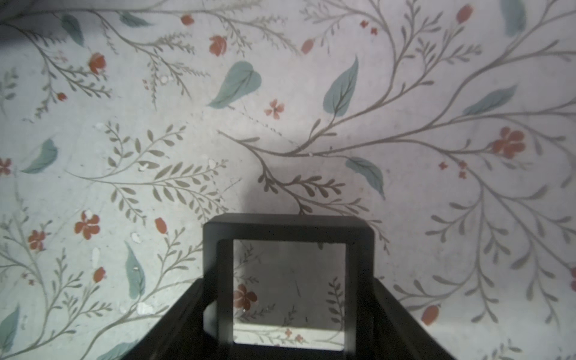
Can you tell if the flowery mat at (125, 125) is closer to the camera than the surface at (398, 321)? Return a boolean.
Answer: false
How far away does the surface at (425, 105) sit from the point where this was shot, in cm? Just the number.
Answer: 11.1
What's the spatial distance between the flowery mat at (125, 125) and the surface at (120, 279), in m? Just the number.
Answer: 0.089
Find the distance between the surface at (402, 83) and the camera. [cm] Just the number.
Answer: 11.2
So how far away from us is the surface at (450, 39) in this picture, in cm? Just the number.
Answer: 11.1
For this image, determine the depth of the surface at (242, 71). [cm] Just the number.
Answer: 11.9
